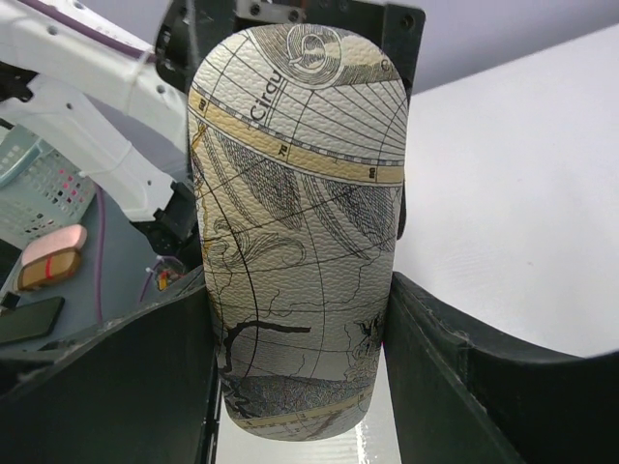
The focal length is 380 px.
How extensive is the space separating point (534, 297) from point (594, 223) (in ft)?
0.361

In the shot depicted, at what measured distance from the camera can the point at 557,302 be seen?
37.9cm

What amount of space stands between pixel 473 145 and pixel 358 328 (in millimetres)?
496

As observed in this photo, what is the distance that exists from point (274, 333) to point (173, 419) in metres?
0.037

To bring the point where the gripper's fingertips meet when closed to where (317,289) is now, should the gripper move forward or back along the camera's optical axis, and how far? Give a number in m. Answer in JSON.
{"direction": "back", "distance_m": 0.035}

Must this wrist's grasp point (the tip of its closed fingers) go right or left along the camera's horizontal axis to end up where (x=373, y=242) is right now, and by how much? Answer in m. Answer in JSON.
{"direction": "right", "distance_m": 0.022}

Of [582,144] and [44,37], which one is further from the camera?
[582,144]

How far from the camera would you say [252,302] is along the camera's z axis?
0.114 meters

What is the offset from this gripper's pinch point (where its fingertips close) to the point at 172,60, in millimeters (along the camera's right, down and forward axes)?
(-91, -136, 114)

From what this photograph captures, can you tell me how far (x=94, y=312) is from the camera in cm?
65.0

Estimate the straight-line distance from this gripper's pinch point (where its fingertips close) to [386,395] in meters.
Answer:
0.301

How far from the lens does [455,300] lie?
422 millimetres

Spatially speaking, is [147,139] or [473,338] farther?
[147,139]

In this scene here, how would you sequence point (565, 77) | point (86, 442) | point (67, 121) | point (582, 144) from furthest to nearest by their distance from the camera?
point (565, 77) > point (582, 144) > point (67, 121) > point (86, 442)

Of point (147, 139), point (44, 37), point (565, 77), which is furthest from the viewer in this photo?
point (147, 139)

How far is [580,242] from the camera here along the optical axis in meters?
0.403

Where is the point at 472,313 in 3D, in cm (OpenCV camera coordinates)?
(17.8, 9.1, 40.6)

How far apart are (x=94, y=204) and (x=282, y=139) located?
904mm

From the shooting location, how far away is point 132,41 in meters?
0.309

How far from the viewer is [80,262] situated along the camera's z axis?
29.43 inches

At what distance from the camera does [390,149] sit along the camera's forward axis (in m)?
0.106

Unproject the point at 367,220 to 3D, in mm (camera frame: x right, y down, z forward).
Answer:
(17, -2, 111)

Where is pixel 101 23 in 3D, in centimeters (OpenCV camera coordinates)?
(-16.7, -16.6, 30.4)

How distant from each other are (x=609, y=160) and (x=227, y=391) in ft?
1.692

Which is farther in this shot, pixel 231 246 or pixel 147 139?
pixel 147 139

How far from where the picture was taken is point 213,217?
0.107 metres
